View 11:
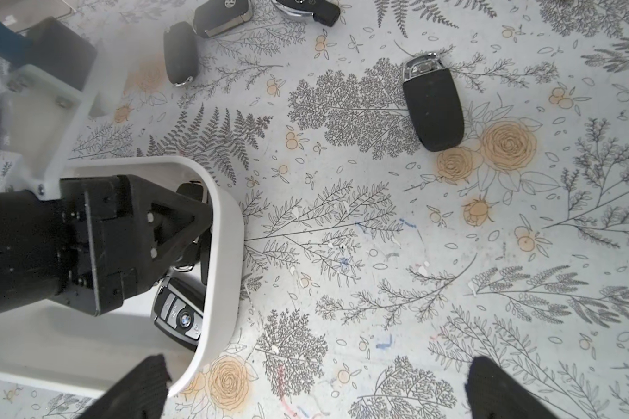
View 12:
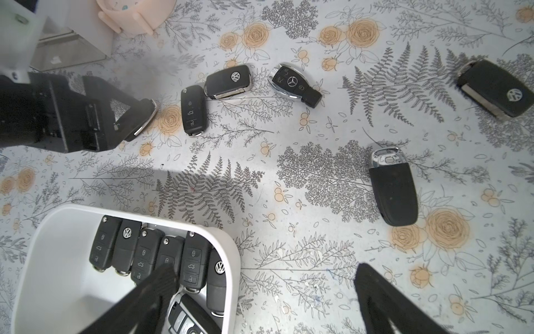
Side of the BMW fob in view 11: left.
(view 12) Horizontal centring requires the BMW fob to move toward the left.
